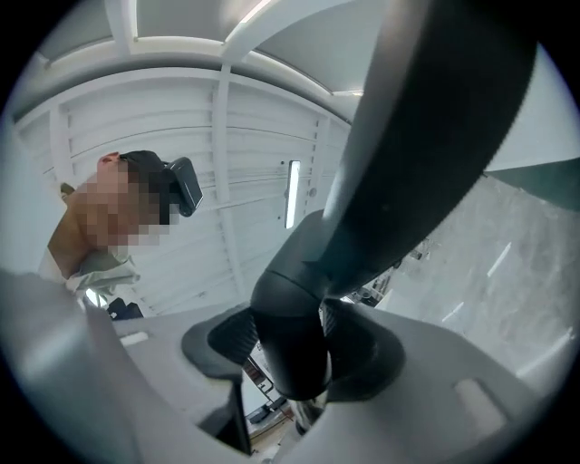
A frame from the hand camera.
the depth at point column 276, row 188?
2.29 metres
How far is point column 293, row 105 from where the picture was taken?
1.69 metres
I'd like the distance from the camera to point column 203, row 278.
2.03 metres
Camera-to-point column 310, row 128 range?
2.13 metres
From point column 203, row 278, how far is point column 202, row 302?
0.62 metres
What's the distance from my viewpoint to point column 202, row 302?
2.19 metres
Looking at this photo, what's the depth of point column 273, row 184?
2.20 metres
